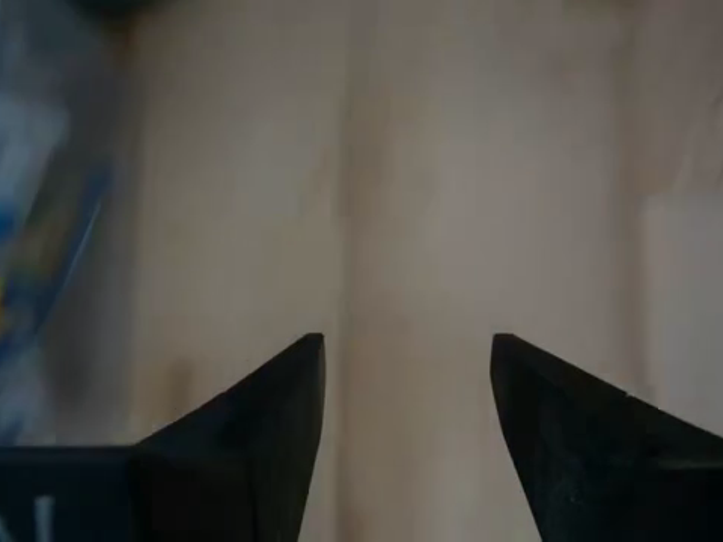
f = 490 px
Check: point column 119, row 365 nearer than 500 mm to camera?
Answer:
Yes
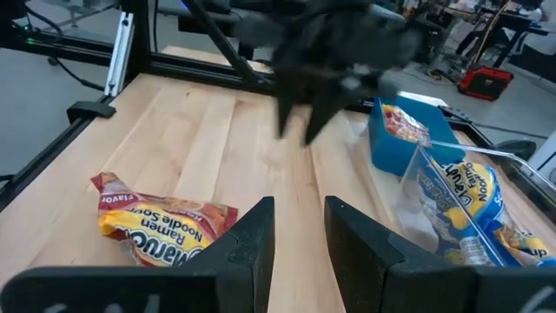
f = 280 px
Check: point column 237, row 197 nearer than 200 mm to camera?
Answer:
No
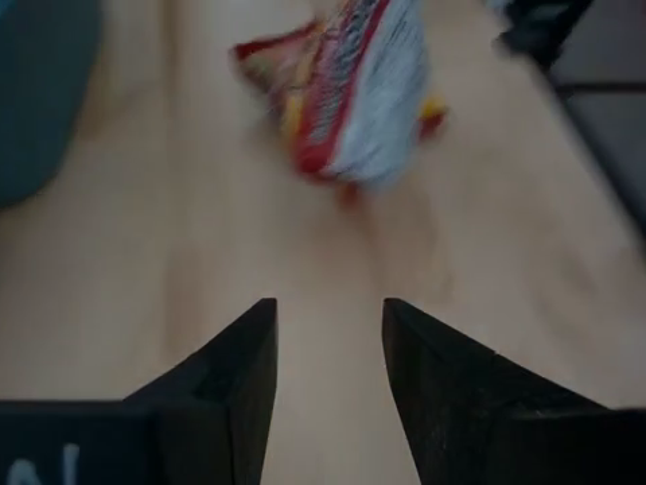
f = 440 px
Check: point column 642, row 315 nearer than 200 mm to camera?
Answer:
No
